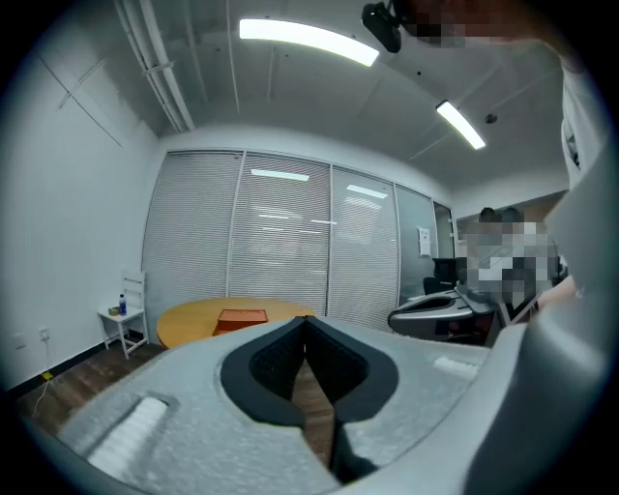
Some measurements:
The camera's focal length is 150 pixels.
Query: what is distance of the point at (237, 186) to the camera
Answer in m. Return JSON.
Result: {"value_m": 1.52}
Query: Judging from the image, how far is the point at (237, 186) from the point at (195, 291)? Answer in m. Return JSON.
Result: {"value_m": 1.27}
Query: So how far away from us is the point at (238, 318) in this picture? Answer in m. Return JSON.
Result: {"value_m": 0.66}
Query: Find the depth of the point at (440, 193). Answer in m. Return JSON.
Result: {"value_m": 2.55}
Query: Which is closer to where the photo was taken from, the point at (384, 141) or the point at (189, 285)? Return JSON.
Result: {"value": "point at (189, 285)"}
